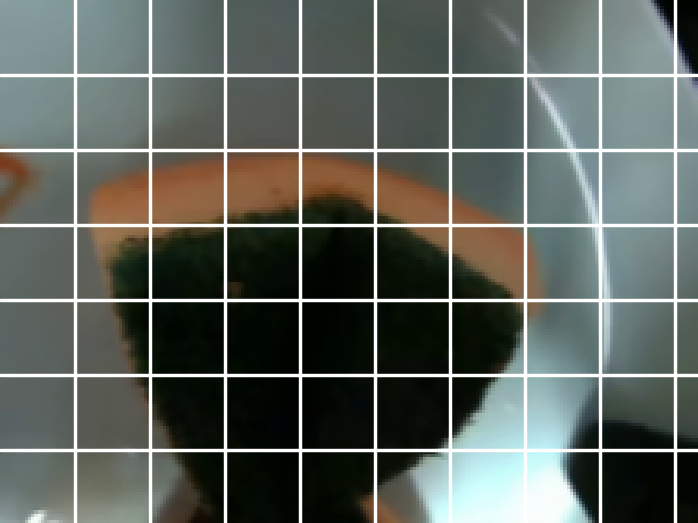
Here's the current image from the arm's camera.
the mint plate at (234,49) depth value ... 9cm
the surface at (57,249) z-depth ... 9cm
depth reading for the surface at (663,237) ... 11cm
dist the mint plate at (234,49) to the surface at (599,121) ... 6cm
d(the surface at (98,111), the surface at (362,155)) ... 4cm
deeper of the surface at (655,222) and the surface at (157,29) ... the surface at (655,222)
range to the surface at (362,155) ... 10cm
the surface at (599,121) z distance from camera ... 10cm
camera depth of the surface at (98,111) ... 8cm
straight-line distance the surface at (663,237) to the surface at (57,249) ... 10cm
